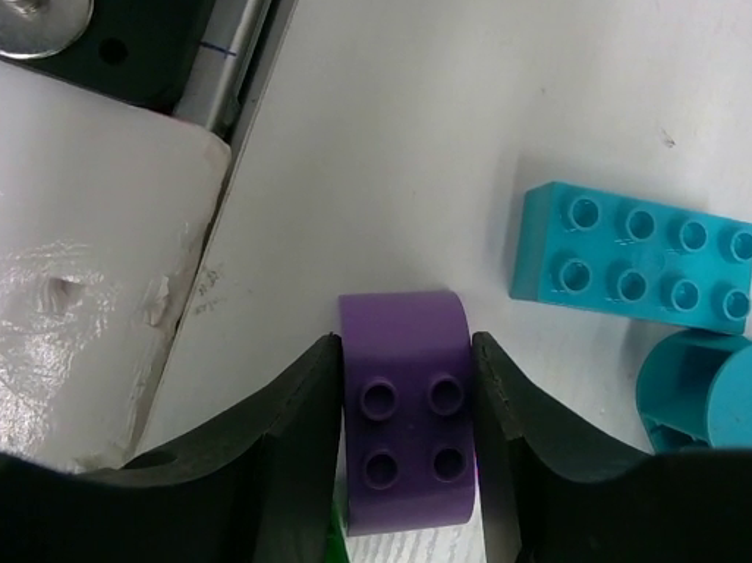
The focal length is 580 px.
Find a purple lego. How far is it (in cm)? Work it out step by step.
Location: (405, 342)
Endpoints: (404, 294), (413, 528)
Size in pixels = √((413 − 404)² + (528 − 294)²) = 234 px
True size ≈ 5.7 cm
Depth = focal length × true size / size in pixels = 580 × 5.7 / 234 = 14.1 cm
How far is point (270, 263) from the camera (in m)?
0.15
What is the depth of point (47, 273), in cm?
13.7
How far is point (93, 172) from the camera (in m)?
0.14
